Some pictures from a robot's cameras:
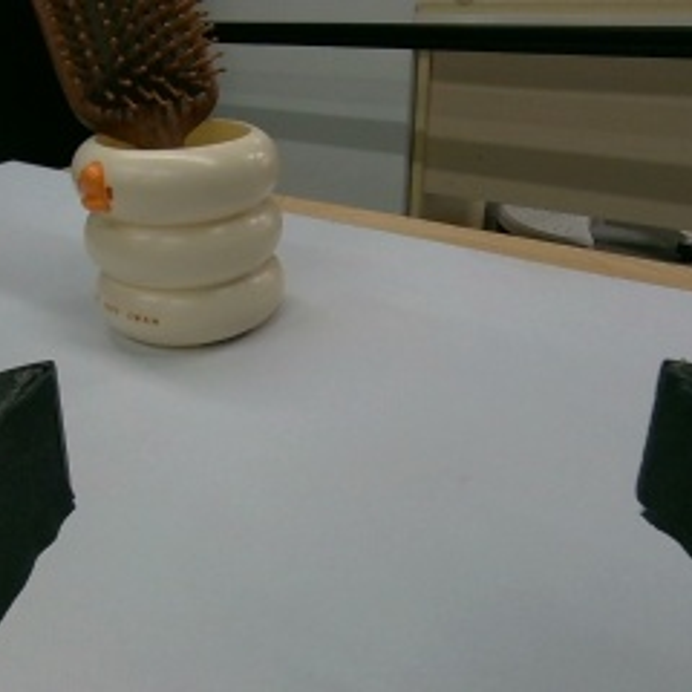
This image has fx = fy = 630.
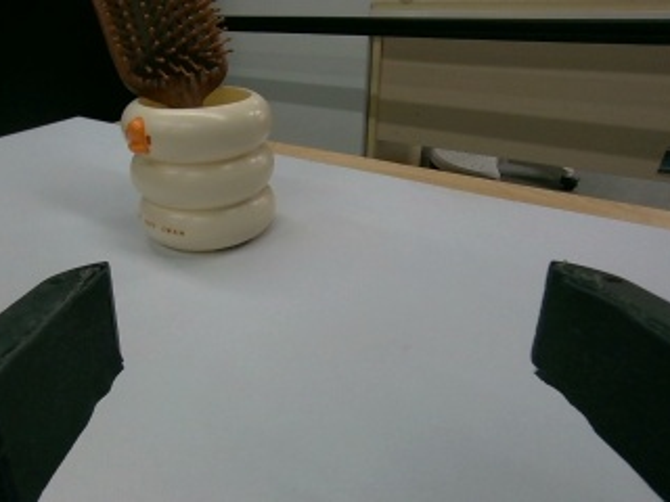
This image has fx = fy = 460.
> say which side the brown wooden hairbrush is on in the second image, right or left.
Left
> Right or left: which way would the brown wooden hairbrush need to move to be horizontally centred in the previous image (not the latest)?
Right
